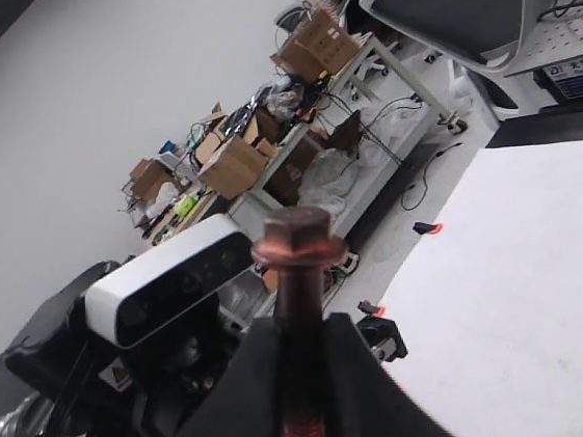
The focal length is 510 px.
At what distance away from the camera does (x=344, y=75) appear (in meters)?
2.873

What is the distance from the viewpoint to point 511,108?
63.93 inches

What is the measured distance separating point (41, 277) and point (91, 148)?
1122 millimetres

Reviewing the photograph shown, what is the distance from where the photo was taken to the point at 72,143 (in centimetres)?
423.7

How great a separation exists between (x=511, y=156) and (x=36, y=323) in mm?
738

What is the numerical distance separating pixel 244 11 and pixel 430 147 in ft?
7.010

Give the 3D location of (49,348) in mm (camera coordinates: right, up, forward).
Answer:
(-106, -57, 229)

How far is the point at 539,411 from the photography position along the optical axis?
47.8 centimetres

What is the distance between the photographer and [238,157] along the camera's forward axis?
276.2cm

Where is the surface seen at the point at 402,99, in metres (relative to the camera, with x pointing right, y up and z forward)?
(0.730, 0.785, 3.348)

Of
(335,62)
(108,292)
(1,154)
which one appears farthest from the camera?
(1,154)

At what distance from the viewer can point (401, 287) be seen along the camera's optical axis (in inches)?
31.61

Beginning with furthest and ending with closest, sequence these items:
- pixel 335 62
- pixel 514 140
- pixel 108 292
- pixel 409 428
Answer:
1. pixel 335 62
2. pixel 514 140
3. pixel 108 292
4. pixel 409 428

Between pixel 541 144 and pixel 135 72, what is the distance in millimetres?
4051

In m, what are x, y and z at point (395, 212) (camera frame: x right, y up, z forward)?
(0.621, 0.037, 3.053)

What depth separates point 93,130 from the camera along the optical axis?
168.00 inches

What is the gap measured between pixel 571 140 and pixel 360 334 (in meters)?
0.736

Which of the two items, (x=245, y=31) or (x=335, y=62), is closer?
(x=335, y=62)

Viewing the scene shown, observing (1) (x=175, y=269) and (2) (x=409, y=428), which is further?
(1) (x=175, y=269)

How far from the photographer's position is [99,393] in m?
0.246

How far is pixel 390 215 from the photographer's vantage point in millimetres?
3084

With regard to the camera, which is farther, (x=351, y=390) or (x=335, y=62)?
(x=335, y=62)

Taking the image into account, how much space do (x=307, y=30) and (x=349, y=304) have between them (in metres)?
1.507
